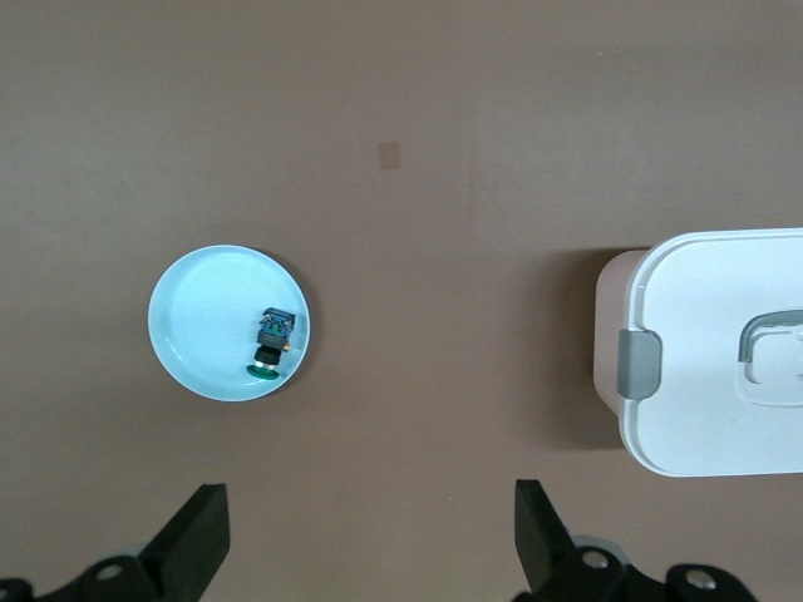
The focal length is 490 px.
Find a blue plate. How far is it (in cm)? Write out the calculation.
Location: (210, 300)
Endpoints: (148, 323), (309, 323)
Apparent span = 309 - 148 = 161 px
Actual span ≈ 18.5 cm
Depth = focal length × actual span / apparent span = 490 × 18.5 / 161 = 56.3 cm
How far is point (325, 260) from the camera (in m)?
0.572
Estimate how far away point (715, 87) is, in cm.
55.8
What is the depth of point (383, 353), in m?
0.590
